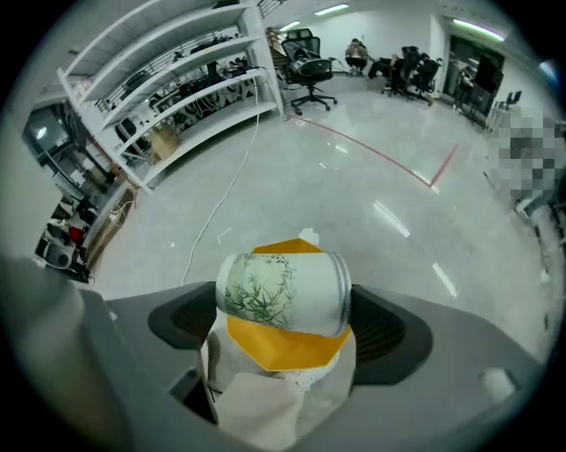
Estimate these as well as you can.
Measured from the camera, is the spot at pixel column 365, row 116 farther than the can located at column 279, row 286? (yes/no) Yes
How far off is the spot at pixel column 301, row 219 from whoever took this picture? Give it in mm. 615 mm
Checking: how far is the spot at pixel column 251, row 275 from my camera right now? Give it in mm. 96 mm
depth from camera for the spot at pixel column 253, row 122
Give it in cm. 154.7 cm
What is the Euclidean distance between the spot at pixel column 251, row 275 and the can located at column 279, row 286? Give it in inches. 0.9 in
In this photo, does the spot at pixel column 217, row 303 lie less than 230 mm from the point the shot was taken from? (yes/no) Yes
